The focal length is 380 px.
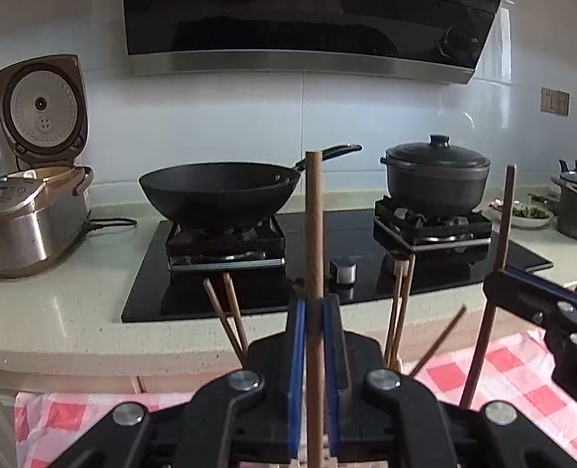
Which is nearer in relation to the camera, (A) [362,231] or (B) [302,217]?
(A) [362,231]

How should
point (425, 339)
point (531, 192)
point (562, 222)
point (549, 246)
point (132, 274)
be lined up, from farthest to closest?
point (531, 192), point (562, 222), point (549, 246), point (132, 274), point (425, 339)

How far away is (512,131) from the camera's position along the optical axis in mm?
1114

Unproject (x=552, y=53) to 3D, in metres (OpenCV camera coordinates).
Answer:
(0.988, -0.676, 1.035)

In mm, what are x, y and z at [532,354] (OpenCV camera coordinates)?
(418, 216, 530)

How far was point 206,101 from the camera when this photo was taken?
916mm

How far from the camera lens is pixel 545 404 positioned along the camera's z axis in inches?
16.32

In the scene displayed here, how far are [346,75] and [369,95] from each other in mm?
89

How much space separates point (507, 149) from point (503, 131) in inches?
2.76

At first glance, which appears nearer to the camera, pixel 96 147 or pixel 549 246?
pixel 549 246

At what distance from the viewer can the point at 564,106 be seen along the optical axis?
1.117 metres

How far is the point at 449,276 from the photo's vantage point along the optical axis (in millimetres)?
624

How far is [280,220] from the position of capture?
92.4 centimetres

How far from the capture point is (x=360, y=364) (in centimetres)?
8.6

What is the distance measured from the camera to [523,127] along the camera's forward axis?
111.6cm

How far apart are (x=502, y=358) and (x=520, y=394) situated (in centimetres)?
9.4

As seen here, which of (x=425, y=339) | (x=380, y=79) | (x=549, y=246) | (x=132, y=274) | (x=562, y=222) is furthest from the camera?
(x=380, y=79)

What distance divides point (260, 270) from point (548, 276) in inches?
21.84

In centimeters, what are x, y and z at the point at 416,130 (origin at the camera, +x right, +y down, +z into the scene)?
(37.9, -30.9, 104.9)

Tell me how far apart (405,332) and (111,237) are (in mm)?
677

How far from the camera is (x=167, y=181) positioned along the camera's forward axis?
29.49 inches

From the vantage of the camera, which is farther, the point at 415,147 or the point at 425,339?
the point at 415,147
